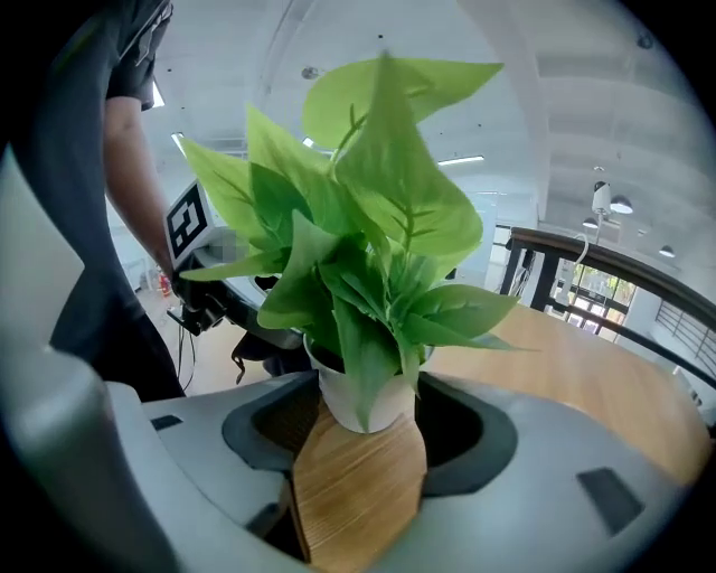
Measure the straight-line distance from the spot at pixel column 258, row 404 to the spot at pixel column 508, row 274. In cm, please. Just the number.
84.3
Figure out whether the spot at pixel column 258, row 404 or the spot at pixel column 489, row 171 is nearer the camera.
spot at pixel column 258, row 404
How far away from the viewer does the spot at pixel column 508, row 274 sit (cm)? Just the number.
57.1
